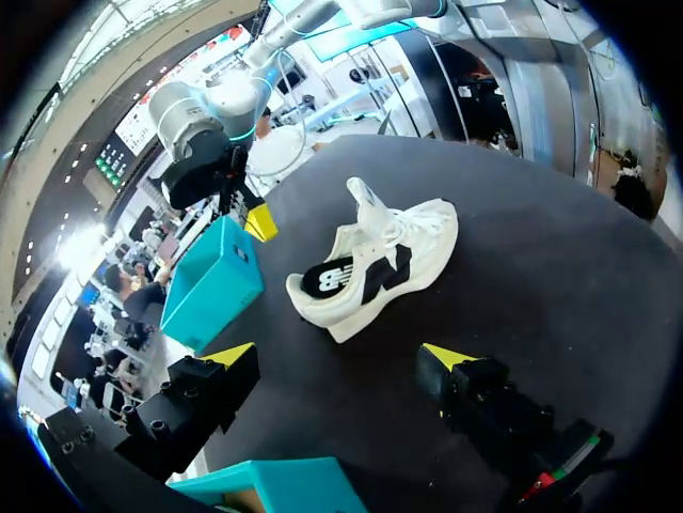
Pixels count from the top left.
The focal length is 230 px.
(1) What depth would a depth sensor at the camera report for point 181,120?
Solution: around 21.6 cm
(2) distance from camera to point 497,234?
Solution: around 29.4 cm
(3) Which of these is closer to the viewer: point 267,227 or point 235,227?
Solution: point 267,227
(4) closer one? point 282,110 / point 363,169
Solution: point 363,169
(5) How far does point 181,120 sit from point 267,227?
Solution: around 21.7 cm
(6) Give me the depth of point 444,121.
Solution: around 165.7 cm
